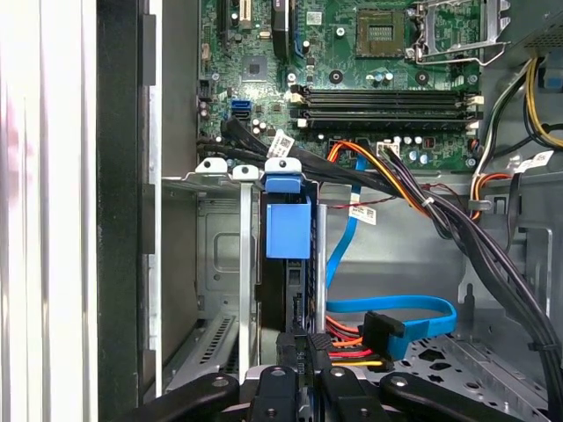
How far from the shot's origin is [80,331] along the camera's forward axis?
33.9cm

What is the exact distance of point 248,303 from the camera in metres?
0.173

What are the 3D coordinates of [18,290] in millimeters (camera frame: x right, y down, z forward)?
(-256, 74, 339)

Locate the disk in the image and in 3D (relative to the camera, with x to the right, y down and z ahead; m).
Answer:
[288, 230], at (0.005, 0.008, 0.168)

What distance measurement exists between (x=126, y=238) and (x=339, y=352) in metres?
0.113

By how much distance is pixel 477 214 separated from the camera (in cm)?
28.0

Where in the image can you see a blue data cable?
(414, 303)

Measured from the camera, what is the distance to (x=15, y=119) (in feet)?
1.097

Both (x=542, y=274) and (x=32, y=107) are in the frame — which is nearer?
(x=542, y=274)

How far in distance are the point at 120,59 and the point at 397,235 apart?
26.6 centimetres

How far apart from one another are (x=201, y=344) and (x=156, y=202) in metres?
0.134

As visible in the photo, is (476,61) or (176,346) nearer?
(176,346)

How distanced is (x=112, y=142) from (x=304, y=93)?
0.185 metres

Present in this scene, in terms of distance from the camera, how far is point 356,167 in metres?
0.273

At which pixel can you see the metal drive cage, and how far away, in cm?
[246, 264], 17.2 cm

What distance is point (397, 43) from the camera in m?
0.303

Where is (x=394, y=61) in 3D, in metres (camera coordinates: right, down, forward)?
(0.101, -0.134, 0.305)

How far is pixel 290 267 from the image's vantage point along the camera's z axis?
0.571 feet

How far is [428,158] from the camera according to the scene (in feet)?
0.996
